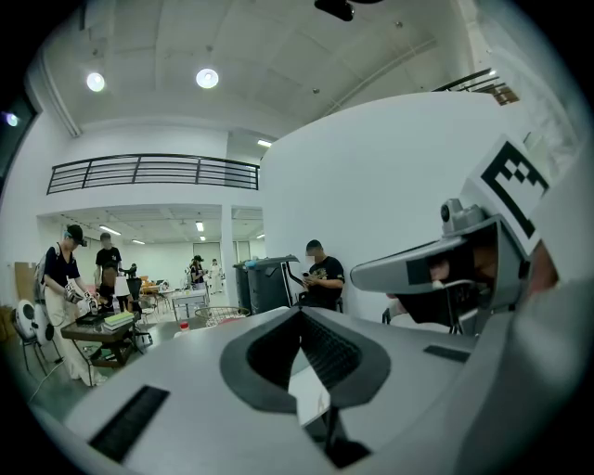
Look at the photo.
- What's the camera depth reading for the point at x=313, y=224? Roughly is fine. Tell me briefly.
- About 1.9 m from the camera.
- What's the camera depth reading for the point at x=359, y=199? Roughly is fine. Tell me briefly.
- About 1.4 m from the camera.
- What's the camera depth reading for the point at x=299, y=225? Roughly is fine. Tell me briefly.
- About 2.2 m from the camera.
- What's the camera depth reading for the point at x=353, y=288? Roughly is fine. Tell me briefly.
- About 1.4 m from the camera.
- What's the camera depth reading for the point at x=243, y=186? Roughly is fine. Tell me briefly.
- About 3.4 m from the camera.
